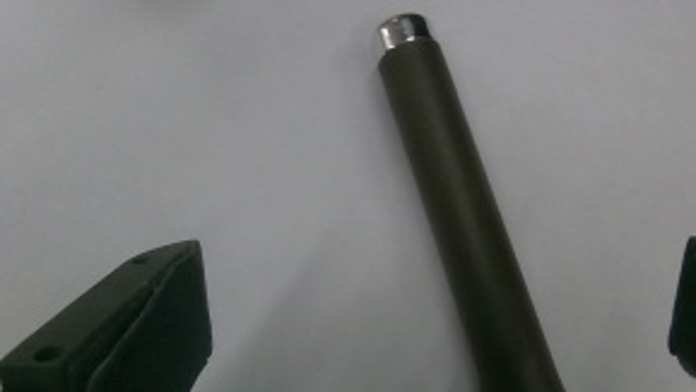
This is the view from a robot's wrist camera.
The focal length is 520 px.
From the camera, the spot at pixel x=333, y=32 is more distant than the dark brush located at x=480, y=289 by 4.4 cm.
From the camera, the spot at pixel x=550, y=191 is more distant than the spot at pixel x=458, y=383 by 2.1 cm.
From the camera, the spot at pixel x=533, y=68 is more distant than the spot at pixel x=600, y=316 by 2.8 cm.
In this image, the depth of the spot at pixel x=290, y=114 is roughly 15.8 cm.
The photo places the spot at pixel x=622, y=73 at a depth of 17.0 cm.
